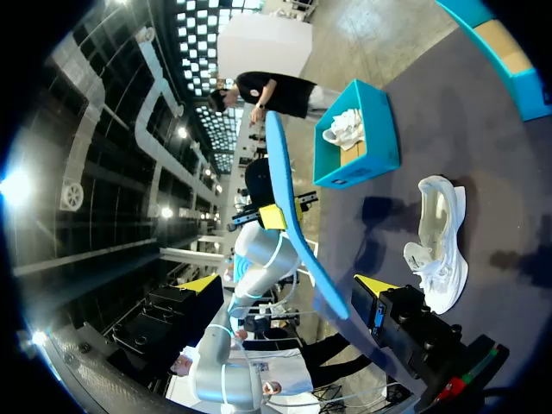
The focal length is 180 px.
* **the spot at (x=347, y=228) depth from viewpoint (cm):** 73
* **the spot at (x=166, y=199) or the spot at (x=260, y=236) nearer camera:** spot at (x=260, y=236)
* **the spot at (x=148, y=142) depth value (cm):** 450
